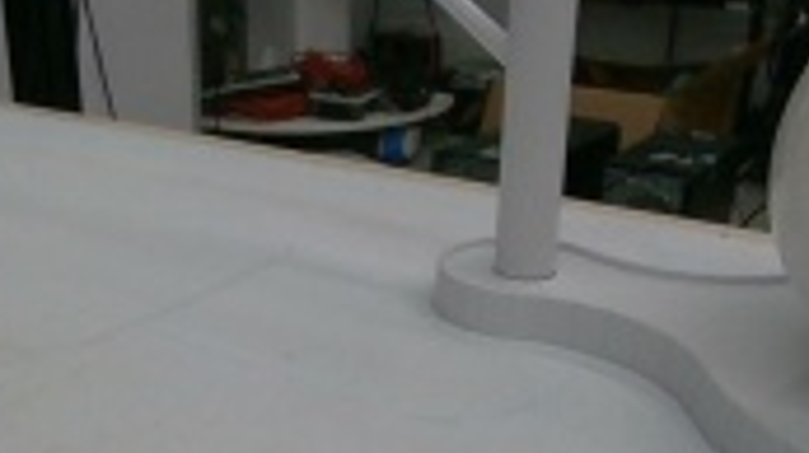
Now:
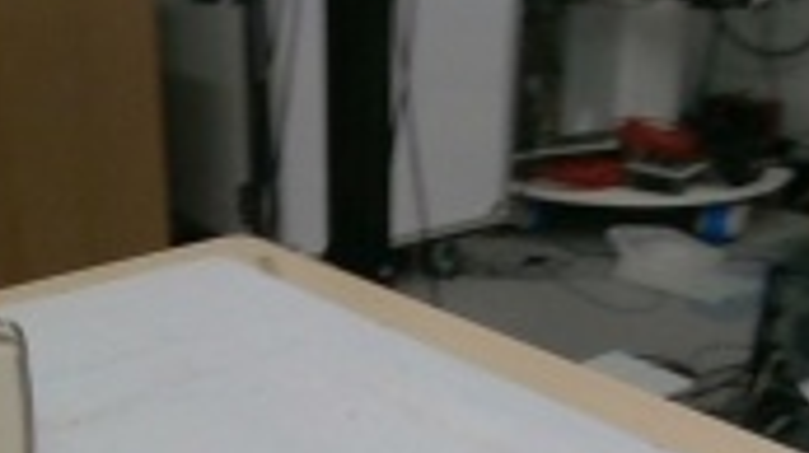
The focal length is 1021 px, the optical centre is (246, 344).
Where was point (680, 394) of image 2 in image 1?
hidden
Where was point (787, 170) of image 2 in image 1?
[449, 95]
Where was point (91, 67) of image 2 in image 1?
out of view
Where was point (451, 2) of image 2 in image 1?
out of view
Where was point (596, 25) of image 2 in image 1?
out of view
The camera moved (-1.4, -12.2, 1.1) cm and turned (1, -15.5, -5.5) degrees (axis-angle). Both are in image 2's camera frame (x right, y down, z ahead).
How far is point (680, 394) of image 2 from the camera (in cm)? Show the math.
In image 1: hidden, so can't triangulate
Estimated depth ≈ 173.5 cm
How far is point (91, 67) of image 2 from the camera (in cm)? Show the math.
In image 1: out of view, so can't triangulate
Estimated depth ≈ 207.0 cm
